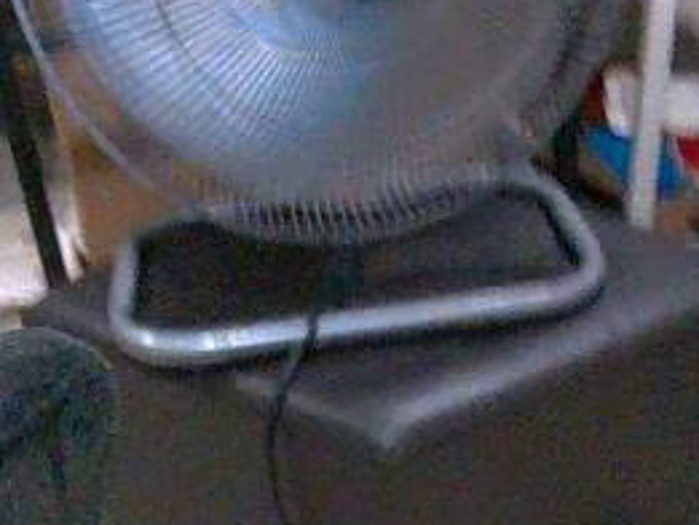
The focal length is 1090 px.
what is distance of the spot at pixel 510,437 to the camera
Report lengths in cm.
84.6 centimeters

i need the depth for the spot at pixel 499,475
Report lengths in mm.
858 millimeters

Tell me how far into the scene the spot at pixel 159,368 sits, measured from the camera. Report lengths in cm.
90.0 centimeters

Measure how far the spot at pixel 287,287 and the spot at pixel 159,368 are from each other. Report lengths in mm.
125 millimeters

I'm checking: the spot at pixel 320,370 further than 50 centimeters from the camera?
yep

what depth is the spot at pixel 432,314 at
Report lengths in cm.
85.3 centimeters

